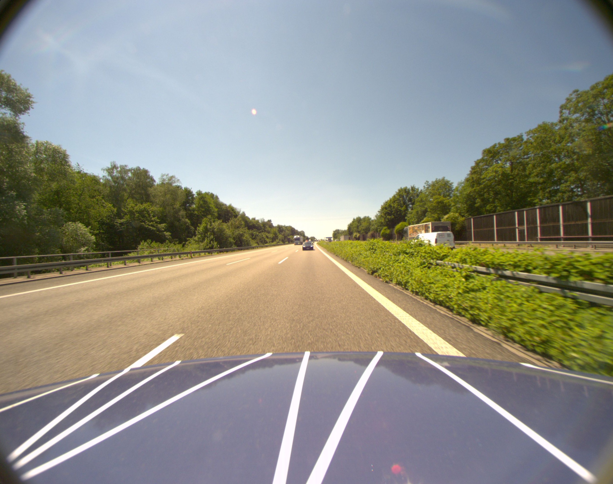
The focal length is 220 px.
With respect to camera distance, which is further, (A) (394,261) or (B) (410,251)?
(A) (394,261)

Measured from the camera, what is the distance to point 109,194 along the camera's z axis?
45465 mm

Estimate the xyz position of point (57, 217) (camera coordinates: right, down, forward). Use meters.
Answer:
(-24.17, -2.63, 20.75)

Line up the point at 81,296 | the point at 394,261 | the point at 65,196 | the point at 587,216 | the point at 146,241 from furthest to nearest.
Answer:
the point at 146,241 → the point at 65,196 → the point at 587,216 → the point at 394,261 → the point at 81,296

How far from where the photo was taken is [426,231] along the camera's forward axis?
29.5 m

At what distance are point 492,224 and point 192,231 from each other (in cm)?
6319

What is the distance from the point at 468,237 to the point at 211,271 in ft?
62.7

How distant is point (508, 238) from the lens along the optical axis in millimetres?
26532

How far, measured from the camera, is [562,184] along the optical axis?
22935 millimetres

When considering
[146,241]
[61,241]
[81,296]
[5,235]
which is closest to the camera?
[81,296]

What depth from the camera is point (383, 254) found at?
1185 cm

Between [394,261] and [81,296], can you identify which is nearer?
[81,296]

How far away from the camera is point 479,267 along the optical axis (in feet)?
18.3

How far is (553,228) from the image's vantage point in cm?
2111

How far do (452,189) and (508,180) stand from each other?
14.8m

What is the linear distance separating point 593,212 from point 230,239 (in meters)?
48.7

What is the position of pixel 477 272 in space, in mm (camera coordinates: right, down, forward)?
(4318, 710, 5470)

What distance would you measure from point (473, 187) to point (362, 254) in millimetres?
33581

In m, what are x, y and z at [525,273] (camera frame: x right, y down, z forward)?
(4.44, 0.59, 4.39)

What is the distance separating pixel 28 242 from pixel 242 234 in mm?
32491

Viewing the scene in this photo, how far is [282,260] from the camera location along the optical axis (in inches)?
730

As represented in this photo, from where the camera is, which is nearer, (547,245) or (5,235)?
(5,235)

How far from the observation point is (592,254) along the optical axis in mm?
15791
